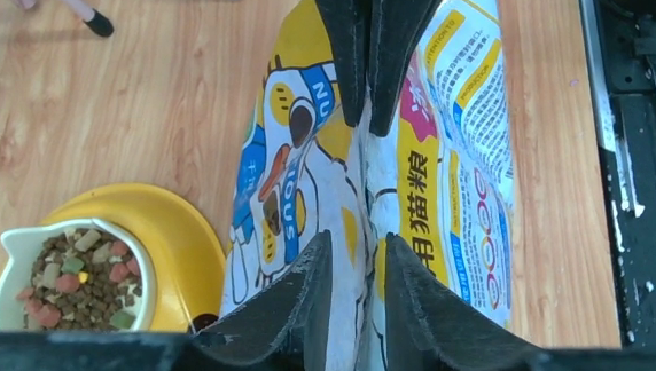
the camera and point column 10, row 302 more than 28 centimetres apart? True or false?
true
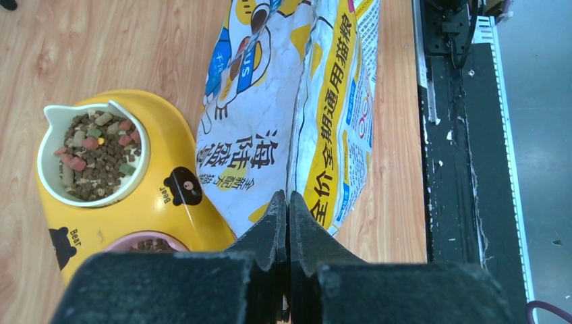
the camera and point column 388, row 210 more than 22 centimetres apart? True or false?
true
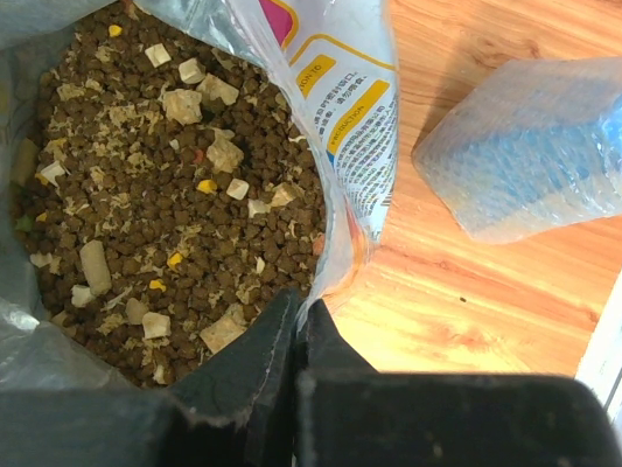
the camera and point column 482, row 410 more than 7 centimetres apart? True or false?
false
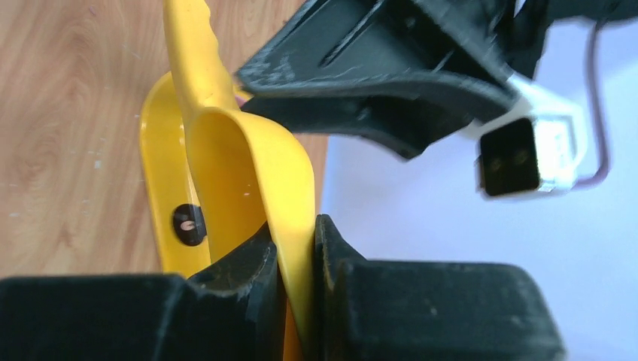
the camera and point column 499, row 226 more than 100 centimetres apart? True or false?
false
